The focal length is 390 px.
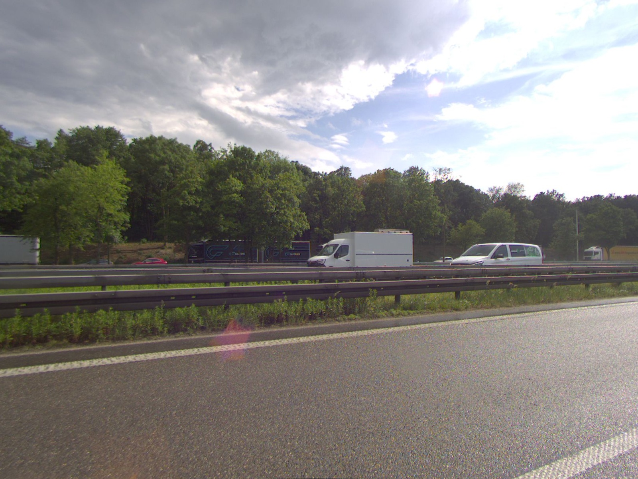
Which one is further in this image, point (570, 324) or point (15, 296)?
point (570, 324)

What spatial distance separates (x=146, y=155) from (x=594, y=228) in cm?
7526

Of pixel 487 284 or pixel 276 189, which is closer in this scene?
pixel 487 284

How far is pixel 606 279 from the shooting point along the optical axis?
45.5 feet

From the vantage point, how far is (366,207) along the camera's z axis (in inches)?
2005

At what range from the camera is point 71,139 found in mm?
65515

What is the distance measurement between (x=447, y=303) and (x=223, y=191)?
3148 centimetres

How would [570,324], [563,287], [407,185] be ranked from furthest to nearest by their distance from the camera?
[407,185]
[563,287]
[570,324]

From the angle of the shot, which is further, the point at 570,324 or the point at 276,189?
the point at 276,189

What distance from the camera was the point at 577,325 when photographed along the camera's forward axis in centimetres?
738

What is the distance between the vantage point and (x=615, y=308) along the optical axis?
9.25m

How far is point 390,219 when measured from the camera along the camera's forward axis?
1953 inches

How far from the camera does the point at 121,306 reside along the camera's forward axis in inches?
238

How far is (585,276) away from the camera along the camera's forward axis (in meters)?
12.3

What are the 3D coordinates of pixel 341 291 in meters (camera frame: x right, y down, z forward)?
(0.47, 1.02, 8.05)

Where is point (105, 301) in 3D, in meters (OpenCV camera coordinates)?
(-3.25, 0.90, 5.96)

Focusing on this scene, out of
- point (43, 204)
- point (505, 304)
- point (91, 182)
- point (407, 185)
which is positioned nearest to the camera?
point (505, 304)

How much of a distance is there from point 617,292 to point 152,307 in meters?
13.8

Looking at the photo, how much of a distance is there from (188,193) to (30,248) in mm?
15066

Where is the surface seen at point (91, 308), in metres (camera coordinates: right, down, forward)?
(-3.39, 0.99, 5.85)

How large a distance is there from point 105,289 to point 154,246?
210 ft

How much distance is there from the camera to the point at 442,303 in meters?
9.00

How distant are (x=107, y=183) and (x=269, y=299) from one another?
2861 centimetres
